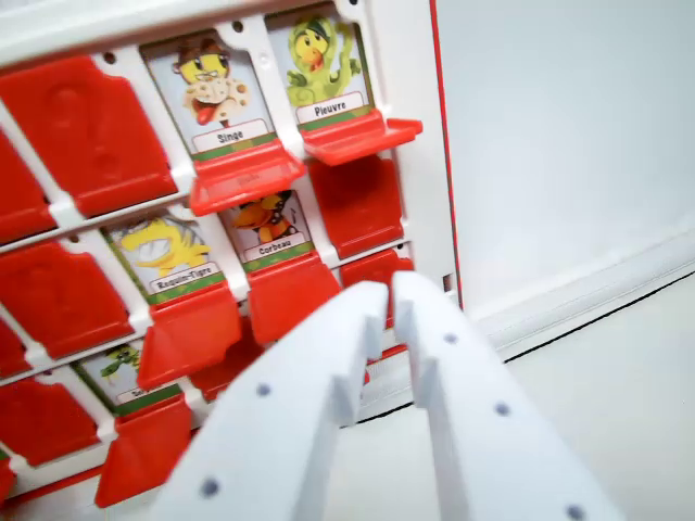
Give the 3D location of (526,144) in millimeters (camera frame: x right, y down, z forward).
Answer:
(73, -42, 156)

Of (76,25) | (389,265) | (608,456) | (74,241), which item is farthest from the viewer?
(608,456)

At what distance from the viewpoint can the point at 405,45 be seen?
109mm

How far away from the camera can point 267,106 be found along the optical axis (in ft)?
0.353

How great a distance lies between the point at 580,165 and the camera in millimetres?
169

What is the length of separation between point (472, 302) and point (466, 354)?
0.372 ft

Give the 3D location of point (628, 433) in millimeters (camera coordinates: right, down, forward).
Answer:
(129, 87, 173)

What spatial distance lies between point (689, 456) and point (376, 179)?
0.196 metres

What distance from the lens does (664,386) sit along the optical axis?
18.1 cm

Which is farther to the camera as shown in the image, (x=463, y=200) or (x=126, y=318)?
(x=463, y=200)

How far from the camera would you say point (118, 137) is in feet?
0.315

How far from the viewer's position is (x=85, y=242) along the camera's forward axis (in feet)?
0.351

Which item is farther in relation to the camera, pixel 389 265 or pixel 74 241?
pixel 389 265

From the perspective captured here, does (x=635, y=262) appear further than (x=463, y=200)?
Yes

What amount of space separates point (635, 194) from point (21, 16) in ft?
0.781

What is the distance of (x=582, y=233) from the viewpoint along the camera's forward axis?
0.606ft

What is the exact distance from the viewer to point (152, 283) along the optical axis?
0.401 ft

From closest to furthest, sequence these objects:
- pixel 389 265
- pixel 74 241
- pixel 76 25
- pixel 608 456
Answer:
pixel 76 25 < pixel 74 241 < pixel 389 265 < pixel 608 456

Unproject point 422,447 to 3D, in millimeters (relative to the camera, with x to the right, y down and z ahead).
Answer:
(33, 90, 169)

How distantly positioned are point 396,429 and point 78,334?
5.16 inches

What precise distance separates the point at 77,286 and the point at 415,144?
0.365ft

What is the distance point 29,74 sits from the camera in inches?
3.32

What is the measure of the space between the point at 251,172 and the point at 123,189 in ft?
0.116
